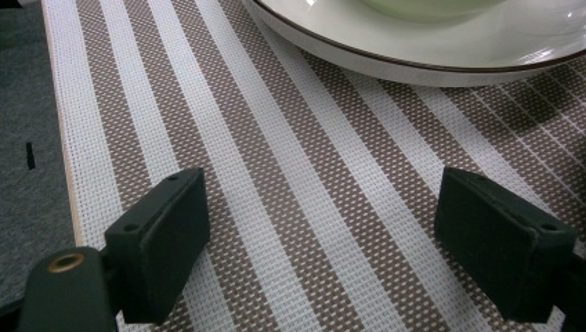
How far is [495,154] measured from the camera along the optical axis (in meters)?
0.117

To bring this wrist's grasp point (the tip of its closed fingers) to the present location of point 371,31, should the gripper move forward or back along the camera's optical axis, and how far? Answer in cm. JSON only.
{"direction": "forward", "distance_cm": 3.5}

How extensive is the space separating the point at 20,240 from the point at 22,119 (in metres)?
0.395

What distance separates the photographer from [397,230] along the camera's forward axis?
10.3cm

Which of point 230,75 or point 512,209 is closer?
point 512,209

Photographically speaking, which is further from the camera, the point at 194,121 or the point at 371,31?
the point at 371,31

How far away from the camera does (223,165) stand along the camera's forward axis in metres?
0.114

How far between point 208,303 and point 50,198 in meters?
0.940

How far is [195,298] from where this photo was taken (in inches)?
3.65

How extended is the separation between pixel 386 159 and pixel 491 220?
5.1 centimetres

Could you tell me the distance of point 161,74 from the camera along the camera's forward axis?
0.135m

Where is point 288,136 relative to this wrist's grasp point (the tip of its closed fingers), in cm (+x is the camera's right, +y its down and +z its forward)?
(-1.2, -1.9, 0.6)

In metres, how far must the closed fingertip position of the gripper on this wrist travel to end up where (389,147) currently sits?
0.032

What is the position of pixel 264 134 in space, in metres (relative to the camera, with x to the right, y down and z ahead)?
(-0.012, -0.012, 0.120)

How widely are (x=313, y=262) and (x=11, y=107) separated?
1237 mm

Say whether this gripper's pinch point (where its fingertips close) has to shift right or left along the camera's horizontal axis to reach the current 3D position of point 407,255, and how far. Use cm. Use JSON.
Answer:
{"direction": "right", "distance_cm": 2.8}

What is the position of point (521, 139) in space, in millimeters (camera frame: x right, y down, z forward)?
(92, -11, 120)

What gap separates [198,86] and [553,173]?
0.482 ft

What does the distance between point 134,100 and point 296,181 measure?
7.9 cm

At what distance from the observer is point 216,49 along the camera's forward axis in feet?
0.468

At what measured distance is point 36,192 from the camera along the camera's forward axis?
80.0 centimetres

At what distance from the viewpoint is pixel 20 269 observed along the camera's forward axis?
709 mm

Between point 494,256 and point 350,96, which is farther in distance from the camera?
point 350,96

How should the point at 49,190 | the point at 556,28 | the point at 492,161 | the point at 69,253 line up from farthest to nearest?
the point at 49,190
the point at 556,28
the point at 492,161
the point at 69,253

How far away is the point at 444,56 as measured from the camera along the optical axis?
14.0cm

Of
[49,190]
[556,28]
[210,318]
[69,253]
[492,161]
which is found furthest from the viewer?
[49,190]

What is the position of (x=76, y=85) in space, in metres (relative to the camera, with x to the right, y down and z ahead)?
(-0.096, -0.036, 0.132)
